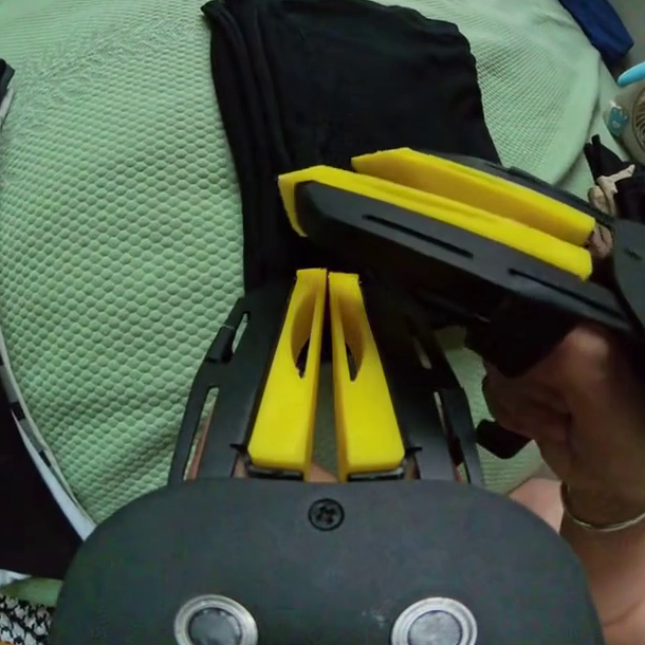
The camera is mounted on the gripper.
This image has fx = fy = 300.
1. The surface at (135,158) to the surface at (365,400), how far?
200 millimeters
2. The surface at (106,207) to the surface at (165,206), how far?
41 millimeters
3. The surface at (497,473) to the surface at (133,456), how far?
321 millimeters
4. Estimate the camera's range to the surface at (148,268).
161 millimeters
5. Distance of the surface at (365,400) from camera < 45 millimeters?
no
6. So how far away from us is the surface at (106,207) in this picture?
150 millimeters
